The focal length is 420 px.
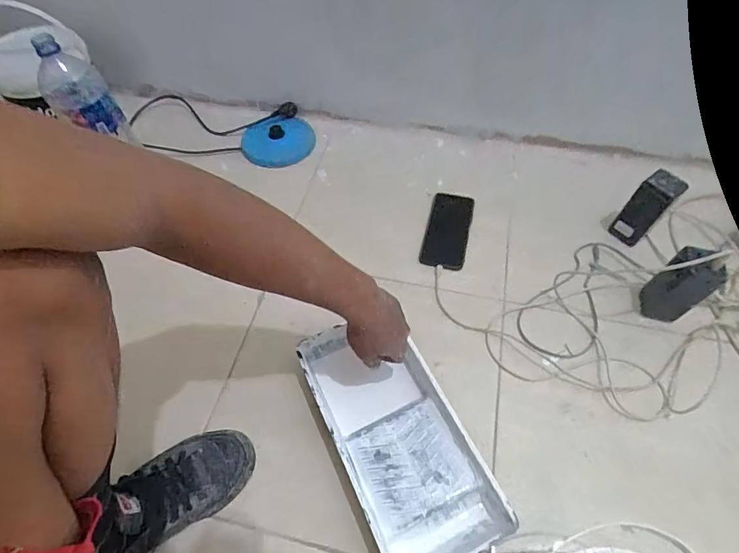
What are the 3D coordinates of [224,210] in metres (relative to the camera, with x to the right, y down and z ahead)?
(-0.110, -0.050, 0.317)

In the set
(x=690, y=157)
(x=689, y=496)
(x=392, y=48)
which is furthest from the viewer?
(x=690, y=157)

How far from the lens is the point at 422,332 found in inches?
25.95

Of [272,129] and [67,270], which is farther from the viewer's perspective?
[272,129]

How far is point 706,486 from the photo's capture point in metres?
0.538

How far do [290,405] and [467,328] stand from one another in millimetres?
304

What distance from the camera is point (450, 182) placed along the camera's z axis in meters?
0.838

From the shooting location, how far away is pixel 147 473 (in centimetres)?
50.2

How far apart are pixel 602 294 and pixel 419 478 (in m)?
0.432

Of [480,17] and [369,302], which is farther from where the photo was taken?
[480,17]

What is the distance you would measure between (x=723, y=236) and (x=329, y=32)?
0.736 meters

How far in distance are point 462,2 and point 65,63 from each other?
1.978 ft

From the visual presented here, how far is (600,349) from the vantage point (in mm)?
643

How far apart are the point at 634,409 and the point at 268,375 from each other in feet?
1.764

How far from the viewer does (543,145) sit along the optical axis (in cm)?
90.7

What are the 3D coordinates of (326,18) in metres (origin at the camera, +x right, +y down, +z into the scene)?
(-0.059, -0.355, 0.575)

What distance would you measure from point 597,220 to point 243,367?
0.709 metres

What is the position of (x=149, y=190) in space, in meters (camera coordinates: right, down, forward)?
(-0.138, -0.054, 0.262)

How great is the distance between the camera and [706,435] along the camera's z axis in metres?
0.566

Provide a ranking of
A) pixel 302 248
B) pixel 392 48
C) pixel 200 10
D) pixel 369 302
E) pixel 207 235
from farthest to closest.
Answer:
pixel 392 48, pixel 200 10, pixel 369 302, pixel 302 248, pixel 207 235

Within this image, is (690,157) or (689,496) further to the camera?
(690,157)

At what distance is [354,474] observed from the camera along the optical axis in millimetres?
505

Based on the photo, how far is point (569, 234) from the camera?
83.0 cm
